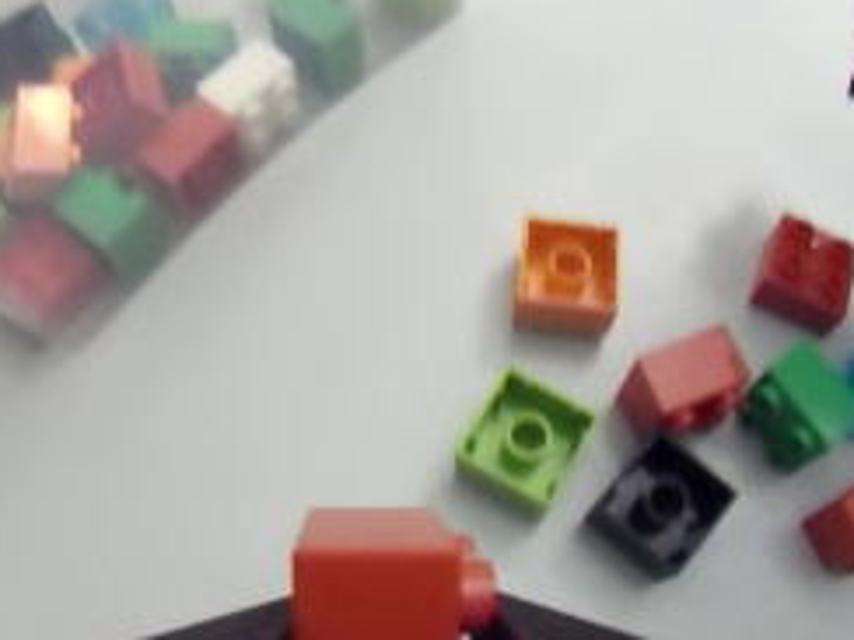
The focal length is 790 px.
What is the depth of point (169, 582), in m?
0.237
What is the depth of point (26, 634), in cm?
23.3
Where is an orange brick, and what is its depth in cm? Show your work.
Position in the image: (561, 295)
Edges: (518, 270), (615, 284)
Size in pixels = sqrt((615 - 518)^2 + (284 - 270)^2) = 98 px
True size ≈ 3.2 cm
Depth = focal length * true size / size in pixels = 790 * 3.2 / 98 = 25.8 cm
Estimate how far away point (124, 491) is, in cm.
24.8
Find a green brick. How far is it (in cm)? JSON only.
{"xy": [803, 410], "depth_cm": 21.1}
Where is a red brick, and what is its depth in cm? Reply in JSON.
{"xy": [803, 278], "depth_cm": 24.0}
